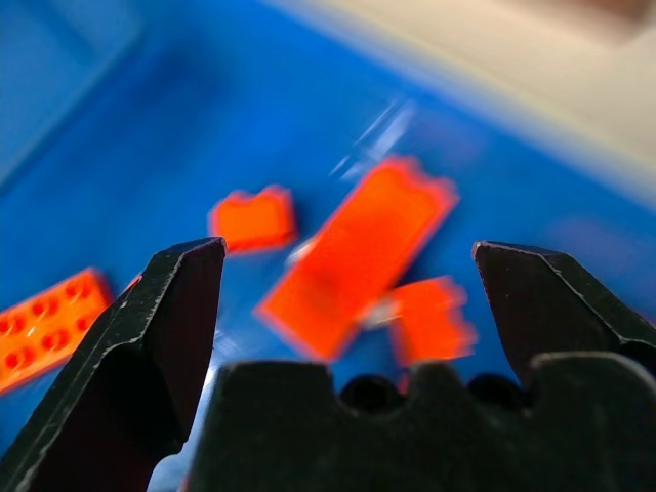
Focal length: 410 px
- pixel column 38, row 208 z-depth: 17.9 cm.
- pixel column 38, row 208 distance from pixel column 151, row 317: 15.7 cm.
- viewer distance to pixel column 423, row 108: 16.4 cm.
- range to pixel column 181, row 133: 18.5 cm.
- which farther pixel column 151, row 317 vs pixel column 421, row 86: Pixel column 421, row 86.
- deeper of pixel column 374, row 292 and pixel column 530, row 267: Pixel column 374, row 292.
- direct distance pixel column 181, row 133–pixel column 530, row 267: 16.0 cm.
